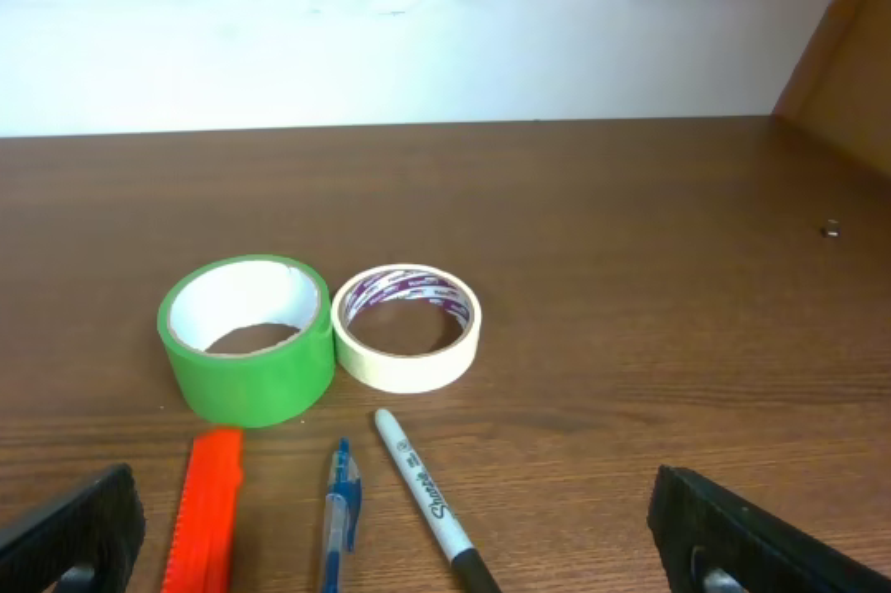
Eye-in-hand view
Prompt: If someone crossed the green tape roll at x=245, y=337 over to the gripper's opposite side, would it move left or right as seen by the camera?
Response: Right.

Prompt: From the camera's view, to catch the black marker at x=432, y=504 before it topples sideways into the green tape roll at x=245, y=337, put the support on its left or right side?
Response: Left.

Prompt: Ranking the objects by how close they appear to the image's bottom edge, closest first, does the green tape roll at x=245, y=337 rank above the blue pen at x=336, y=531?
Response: No.

